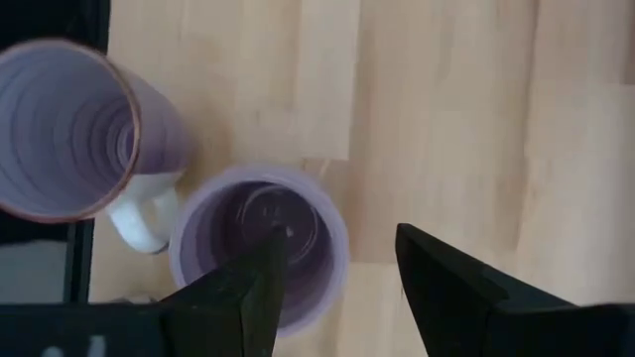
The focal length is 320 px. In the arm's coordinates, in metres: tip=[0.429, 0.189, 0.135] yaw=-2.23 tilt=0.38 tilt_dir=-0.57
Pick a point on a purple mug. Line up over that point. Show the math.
Purple mug: at (61, 109)
Spot straight below the gripper: (341, 223)
Gap right in the picture ≈ -0.151 m
Gap up in the picture ≈ 0.058 m
Picture right, in the arm's axes = (cos(yaw), sin(yaw)) = (cos(-2.23), sin(-2.23)) = (-0.612, -0.790)
Picture up, in the arm's axes = (-sin(yaw), cos(yaw)) = (0.790, -0.612)
Move = gap right · picture right + gap up · picture up = -0.151 · (-0.612, -0.790) + 0.058 · (0.790, -0.612) = (0.138, 0.084) m
Target = tip + move = (0.429, 0.189) + (0.138, 0.084) = (0.567, 0.273) m
Distance to move = √(0.138² + 0.084²) = 0.162 m
Lined up before the move (within 0.02 m)? 0.162 ≥ 0.02, so no
